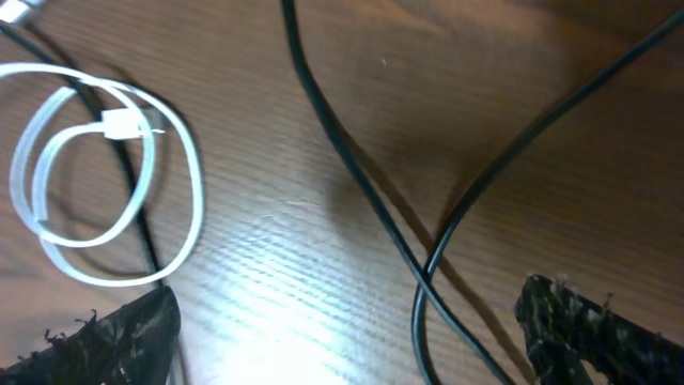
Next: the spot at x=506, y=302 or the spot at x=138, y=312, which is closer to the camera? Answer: The spot at x=138, y=312.
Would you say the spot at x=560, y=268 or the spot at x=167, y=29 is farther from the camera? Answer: The spot at x=167, y=29.
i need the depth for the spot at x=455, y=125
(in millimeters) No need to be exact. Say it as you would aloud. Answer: One hundred fifty-two millimetres.
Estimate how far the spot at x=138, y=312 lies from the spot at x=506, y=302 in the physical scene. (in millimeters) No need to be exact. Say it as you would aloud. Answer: One hundred forty-one millimetres.
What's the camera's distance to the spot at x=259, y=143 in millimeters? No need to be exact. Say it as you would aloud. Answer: One hundred sixty-seven millimetres.
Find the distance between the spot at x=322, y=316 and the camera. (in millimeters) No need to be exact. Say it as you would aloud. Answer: One hundred sixty-five millimetres.
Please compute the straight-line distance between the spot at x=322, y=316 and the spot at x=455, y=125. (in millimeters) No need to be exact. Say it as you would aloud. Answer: One hundred seven millimetres.
